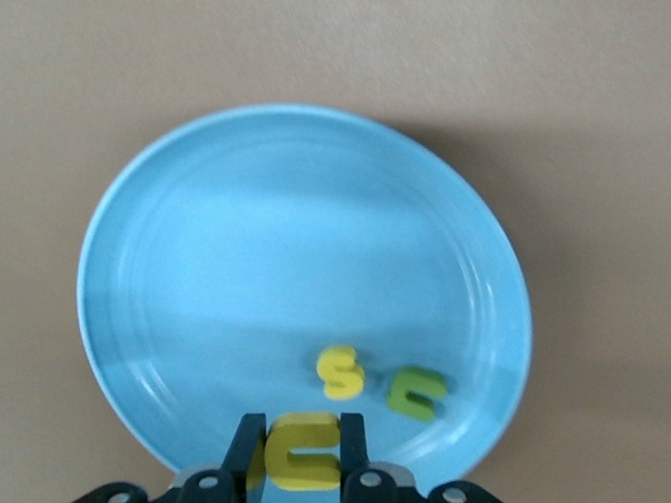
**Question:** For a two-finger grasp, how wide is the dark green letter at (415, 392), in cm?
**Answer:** 2.5 centimetres or so.

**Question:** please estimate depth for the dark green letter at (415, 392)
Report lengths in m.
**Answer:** I'd say 0.233 metres.

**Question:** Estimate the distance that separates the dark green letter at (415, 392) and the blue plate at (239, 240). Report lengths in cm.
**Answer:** Close to 10.9 centimetres.

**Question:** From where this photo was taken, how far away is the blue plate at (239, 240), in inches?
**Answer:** It's about 8.7 inches away.

